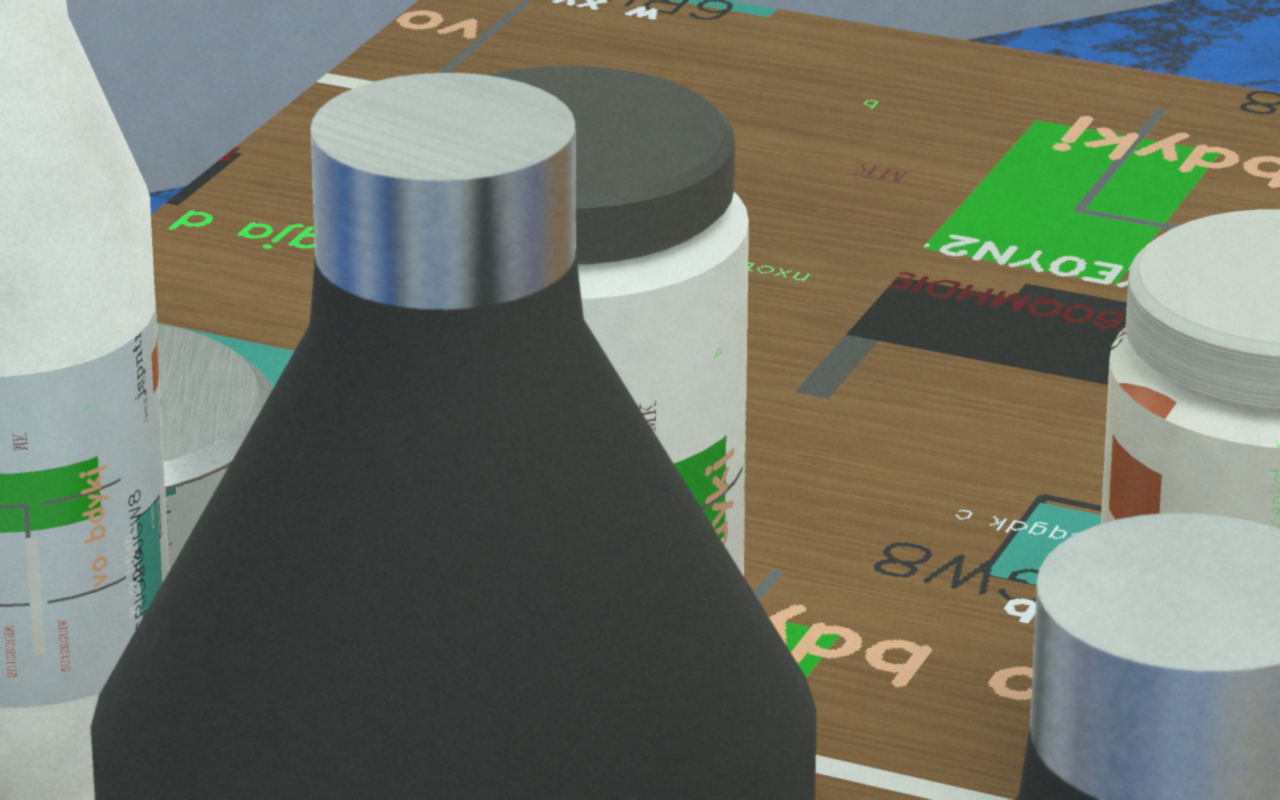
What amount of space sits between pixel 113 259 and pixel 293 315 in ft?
0.923

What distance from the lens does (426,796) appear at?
526mm

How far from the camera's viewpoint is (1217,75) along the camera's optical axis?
3.530 metres

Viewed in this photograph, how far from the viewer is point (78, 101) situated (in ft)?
2.963

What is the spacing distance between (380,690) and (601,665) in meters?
0.025

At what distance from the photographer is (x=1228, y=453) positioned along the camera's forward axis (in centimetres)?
89.2

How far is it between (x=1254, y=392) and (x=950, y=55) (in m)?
0.464

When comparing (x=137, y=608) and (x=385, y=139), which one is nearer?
(x=385, y=139)

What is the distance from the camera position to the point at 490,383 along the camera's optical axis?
527 mm

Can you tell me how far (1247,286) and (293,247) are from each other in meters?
0.384

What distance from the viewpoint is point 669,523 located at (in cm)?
54.3

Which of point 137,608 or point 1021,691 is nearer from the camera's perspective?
point 137,608

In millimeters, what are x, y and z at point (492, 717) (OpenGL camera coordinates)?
(-17, -36, -527)

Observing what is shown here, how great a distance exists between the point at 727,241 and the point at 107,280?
122 mm

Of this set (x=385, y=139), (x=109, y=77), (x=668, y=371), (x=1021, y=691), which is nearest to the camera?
(x=385, y=139)

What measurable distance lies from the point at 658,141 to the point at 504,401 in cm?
39.7

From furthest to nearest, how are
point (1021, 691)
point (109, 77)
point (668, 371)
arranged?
point (109, 77) > point (1021, 691) > point (668, 371)

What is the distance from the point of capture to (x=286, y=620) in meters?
0.531

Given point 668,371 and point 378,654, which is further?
point 668,371

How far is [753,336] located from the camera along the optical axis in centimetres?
118.0

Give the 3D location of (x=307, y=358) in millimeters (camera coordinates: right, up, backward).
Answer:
(-38, 5, -537)

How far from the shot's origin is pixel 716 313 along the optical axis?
92.2cm

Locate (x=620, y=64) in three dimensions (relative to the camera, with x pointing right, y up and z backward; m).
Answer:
(-0.006, 0.096, -1.335)
